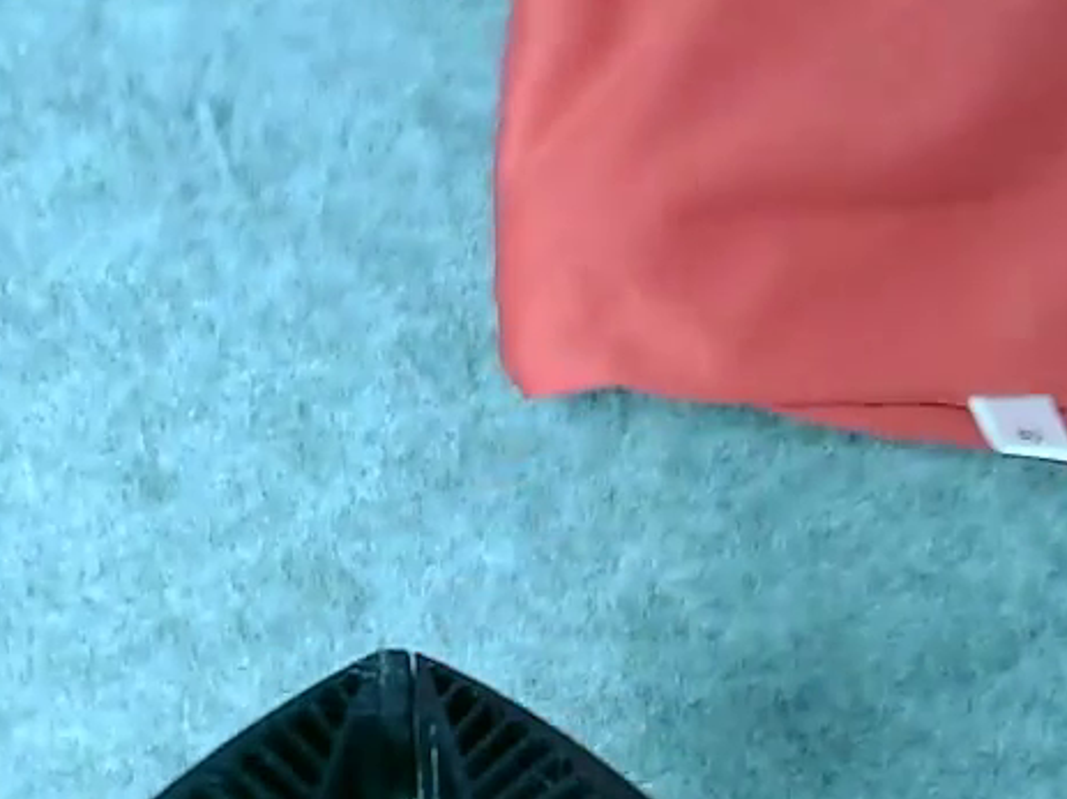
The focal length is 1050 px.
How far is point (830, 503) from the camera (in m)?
0.237
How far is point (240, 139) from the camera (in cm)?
21.2
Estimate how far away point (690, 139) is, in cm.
20.2
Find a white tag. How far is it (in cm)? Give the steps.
Position in the image: (1017, 424)
Edge pixels: (980, 429), (1065, 429)
Span in the image = 1065 - 980 = 85 px
True span ≈ 1.7 cm
Distance = focal length · true span / span in the image = 1050 · 1.7 / 85 = 21.0 cm
